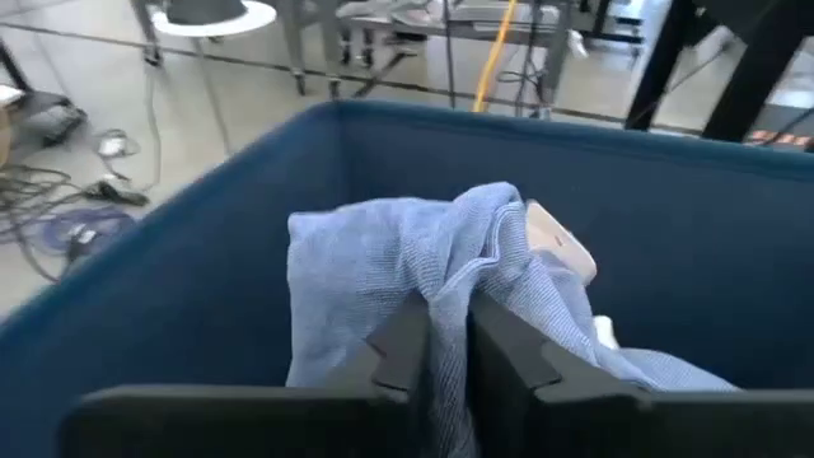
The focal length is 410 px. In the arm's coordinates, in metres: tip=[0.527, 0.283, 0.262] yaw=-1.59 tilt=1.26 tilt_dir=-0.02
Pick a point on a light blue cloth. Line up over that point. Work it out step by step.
Light blue cloth: at (382, 267)
Going straight down, the gripper lands at: (448, 304)
Gap right in the image ≈ -0.017 m
Gap up in the image ≈ 0.007 m
Image right, in the arm's axes = (cos(yaw), sin(yaw)) = (cos(-1.59), sin(-1.59)) = (-0.019, -1.000)
Image up, in the arm's axes = (-sin(yaw), cos(yaw)) = (1.000, -0.019)
Move = gap right × image right + gap up × image up = -0.017 × (-0.019, -1.000) + 0.007 × (1.000, -0.019) = (0.007, 0.017) m
New position = tip + move = (0.527, 0.283) + (0.007, 0.017) = (0.534, 0.300) m
Distance to move = √(0.007² + 0.017²) = 0.018 m
Lined up to begin with (within 0.02 m)? 0.018 < 0.02, so yes
